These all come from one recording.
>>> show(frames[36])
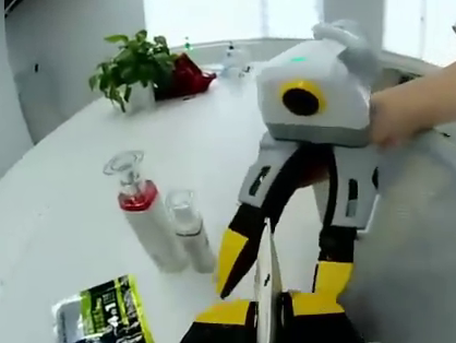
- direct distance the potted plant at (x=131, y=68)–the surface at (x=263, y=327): 91 cm
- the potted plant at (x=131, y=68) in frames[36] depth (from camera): 76 cm
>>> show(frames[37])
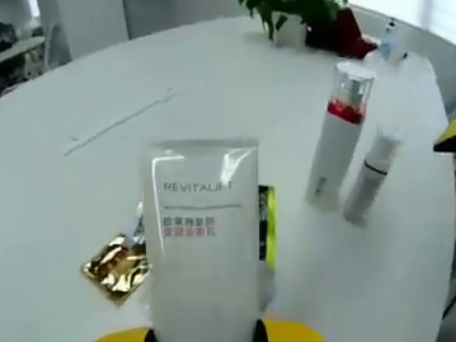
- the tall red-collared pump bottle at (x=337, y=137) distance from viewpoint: 26 cm
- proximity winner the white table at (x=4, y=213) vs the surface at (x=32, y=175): the white table at (x=4, y=213)
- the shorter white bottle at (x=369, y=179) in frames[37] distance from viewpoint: 26 cm
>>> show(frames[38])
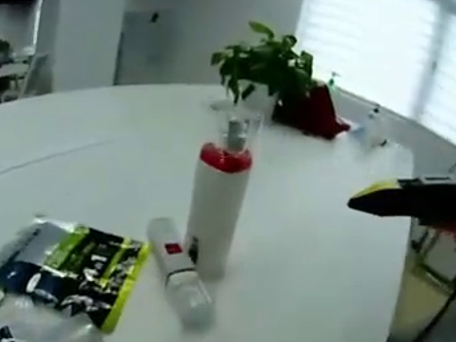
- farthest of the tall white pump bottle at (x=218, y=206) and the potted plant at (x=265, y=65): the potted plant
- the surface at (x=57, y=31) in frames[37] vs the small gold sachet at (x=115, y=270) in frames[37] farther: the surface at (x=57, y=31) in frames[37]
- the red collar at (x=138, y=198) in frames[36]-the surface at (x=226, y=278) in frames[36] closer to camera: the surface at (x=226, y=278) in frames[36]
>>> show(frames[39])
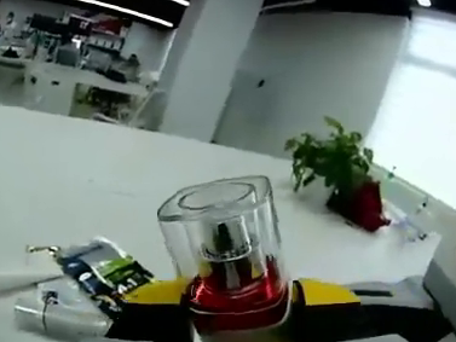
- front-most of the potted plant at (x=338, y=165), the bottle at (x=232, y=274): the bottle
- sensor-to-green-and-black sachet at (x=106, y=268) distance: 35 cm
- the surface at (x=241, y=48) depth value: 296 cm
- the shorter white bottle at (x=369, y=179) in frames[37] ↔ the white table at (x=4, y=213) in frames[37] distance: 47 cm
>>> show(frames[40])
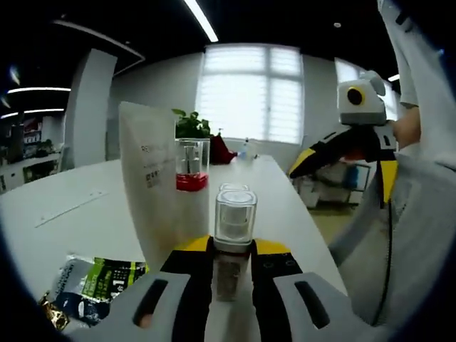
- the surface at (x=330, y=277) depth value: 14 cm
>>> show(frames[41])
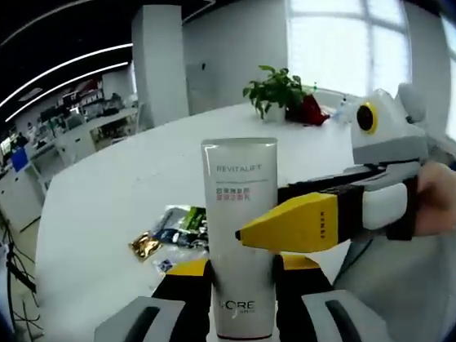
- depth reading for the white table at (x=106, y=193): 48 cm
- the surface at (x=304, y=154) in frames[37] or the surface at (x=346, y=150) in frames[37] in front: the surface at (x=346, y=150) in frames[37]
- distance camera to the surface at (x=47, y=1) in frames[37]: 190 cm
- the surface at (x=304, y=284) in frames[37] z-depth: 24 cm
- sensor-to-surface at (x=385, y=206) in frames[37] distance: 32 cm
